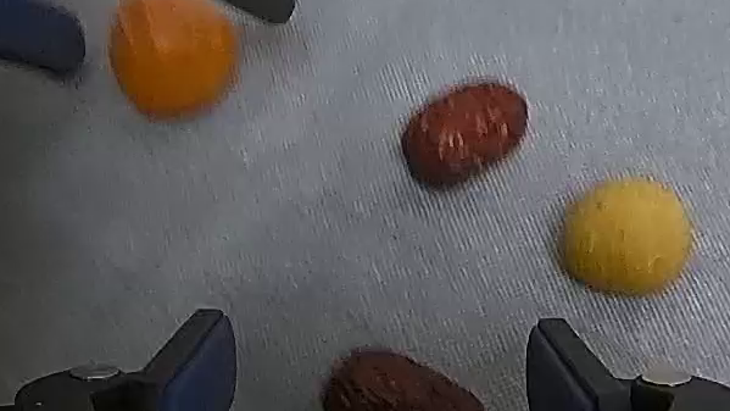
Measured against the orange fruit @ [170, 44], the yellow fruit @ [630, 237] falls to the right in the image.
In this picture, the yellow fruit @ [630, 237] is positioned, with respect to the wrinkled dark red date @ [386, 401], to the right.
Considering only the image's vertical axis, the way the wrinkled dark red date lies from the yellow fruit @ [630, 237] is down.
